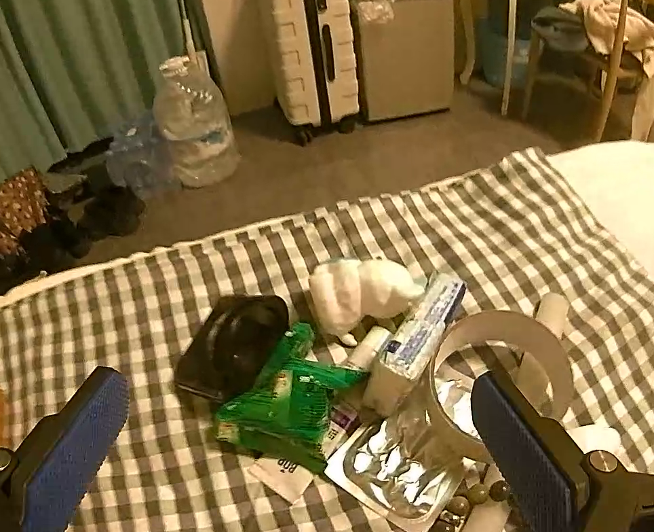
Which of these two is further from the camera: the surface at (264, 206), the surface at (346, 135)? The surface at (346, 135) is deeper.
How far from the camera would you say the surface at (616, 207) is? Close to 0.31 m.
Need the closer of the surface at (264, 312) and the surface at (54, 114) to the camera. It's the surface at (264, 312).
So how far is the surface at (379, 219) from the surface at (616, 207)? 0.23 m or so.
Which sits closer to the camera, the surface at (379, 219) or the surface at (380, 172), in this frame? The closer one is the surface at (379, 219).
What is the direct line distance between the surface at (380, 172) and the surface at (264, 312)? Around 1.21 m.
